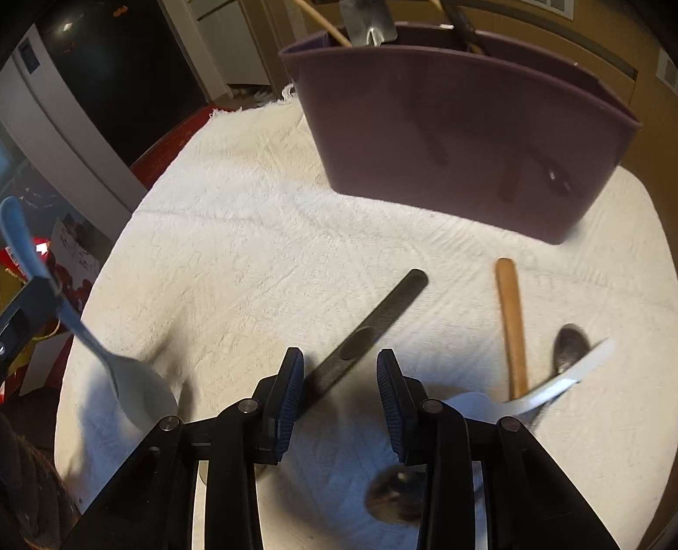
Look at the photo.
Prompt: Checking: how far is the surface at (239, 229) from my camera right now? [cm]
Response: Roughly 18.7cm.

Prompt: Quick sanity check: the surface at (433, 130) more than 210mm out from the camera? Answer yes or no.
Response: No.

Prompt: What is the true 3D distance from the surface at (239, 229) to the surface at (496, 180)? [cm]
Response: Roughly 17.3cm.

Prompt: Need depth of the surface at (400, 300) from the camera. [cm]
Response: Roughly 13.8cm.

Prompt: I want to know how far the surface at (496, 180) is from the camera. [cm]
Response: Roughly 12.0cm.

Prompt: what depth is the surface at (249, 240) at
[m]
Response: Roughly 0.180m.

